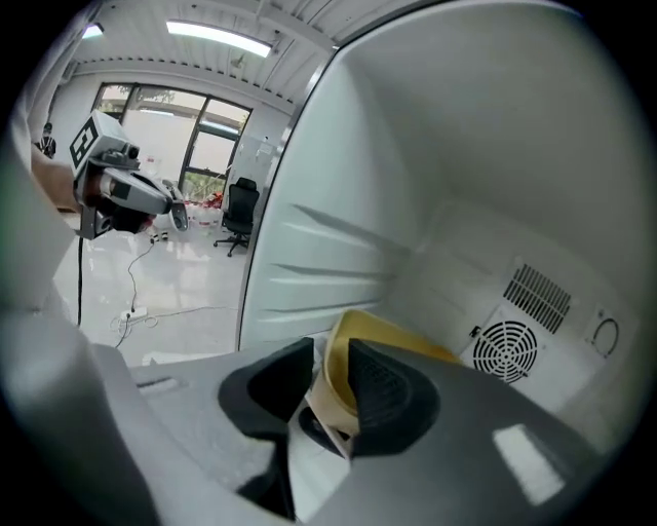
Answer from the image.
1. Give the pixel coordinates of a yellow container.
(380, 332)
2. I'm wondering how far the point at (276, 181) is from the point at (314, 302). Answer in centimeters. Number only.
10.3
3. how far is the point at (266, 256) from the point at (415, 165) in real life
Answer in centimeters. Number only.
14.7
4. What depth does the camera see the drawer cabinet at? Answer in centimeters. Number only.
no drawer cabinet in view
